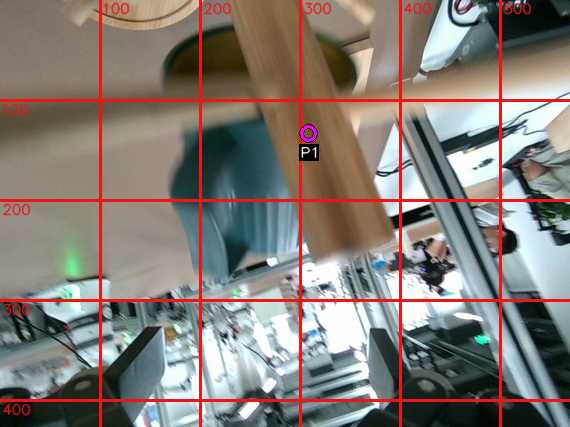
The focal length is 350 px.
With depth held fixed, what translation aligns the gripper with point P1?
0.017 m to the right, then 0.095 m up
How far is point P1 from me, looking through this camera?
around 0.119 m
